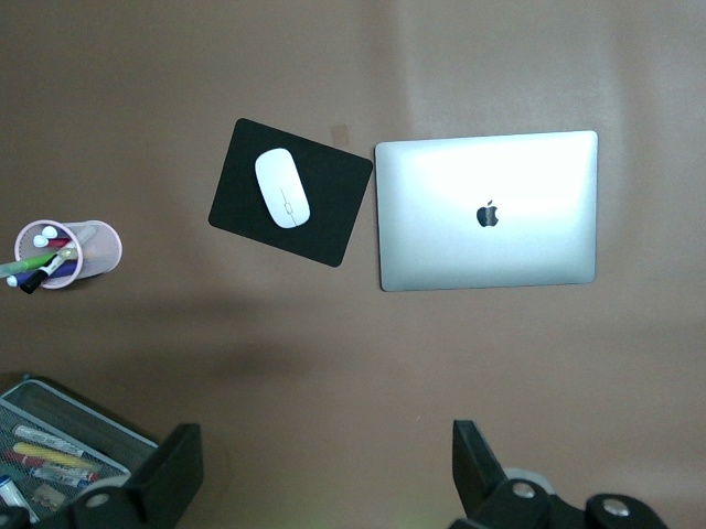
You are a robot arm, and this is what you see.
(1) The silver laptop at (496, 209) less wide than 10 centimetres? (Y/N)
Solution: N
